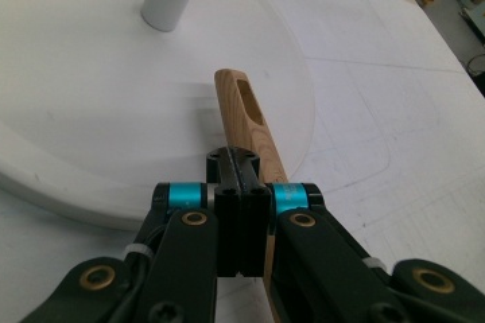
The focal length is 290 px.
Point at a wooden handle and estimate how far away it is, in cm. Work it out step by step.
Location: (248, 135)
Edges: (227, 136), (264, 121)
Size in pixels = √((264 - 227)² + (136 - 121)²) = 40 px
Actual size ≈ 1.5 cm
Distance from the camera = focal length × actual size / size in pixels = 290 × 1.5 / 40 = 10.9 cm
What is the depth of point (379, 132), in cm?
23.0
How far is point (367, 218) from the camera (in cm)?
17.8
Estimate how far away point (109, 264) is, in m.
0.05
